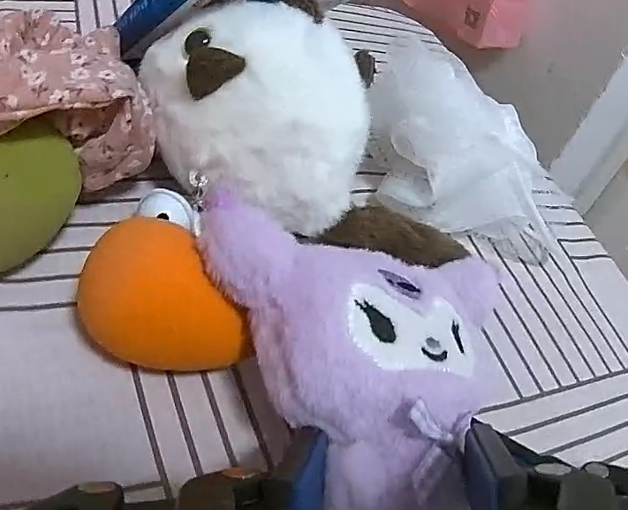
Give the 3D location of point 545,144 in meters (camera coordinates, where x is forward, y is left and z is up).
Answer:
(0.874, -0.320, 0.158)

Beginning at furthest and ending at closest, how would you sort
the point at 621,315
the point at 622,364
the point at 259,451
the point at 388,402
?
1. the point at 621,315
2. the point at 622,364
3. the point at 259,451
4. the point at 388,402

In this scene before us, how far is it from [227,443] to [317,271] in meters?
0.055

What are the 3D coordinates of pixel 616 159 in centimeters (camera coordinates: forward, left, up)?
(89.8, -44.2, 14.7)

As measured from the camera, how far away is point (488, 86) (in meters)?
0.943

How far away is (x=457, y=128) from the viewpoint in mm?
241

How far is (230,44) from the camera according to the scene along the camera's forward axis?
197 mm

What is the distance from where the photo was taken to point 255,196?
0.212 m

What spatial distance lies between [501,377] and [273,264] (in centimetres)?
10.5

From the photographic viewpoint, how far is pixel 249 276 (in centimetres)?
16.9

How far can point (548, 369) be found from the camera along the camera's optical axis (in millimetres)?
237

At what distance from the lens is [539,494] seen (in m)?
0.103

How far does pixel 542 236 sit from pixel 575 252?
3.6 centimetres

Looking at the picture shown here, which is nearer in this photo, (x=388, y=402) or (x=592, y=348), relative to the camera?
(x=388, y=402)

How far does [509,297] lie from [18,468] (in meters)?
0.192

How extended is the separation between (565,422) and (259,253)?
5.17 inches

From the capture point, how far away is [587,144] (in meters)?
0.854

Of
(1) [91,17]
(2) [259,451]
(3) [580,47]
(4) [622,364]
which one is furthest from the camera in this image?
(3) [580,47]

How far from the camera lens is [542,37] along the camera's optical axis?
0.838m

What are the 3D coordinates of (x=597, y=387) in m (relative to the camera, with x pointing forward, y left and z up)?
(0.239, -0.111, -0.052)

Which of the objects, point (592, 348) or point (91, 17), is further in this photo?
point (91, 17)

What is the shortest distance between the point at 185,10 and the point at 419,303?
123 millimetres

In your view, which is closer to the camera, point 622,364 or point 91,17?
point 622,364
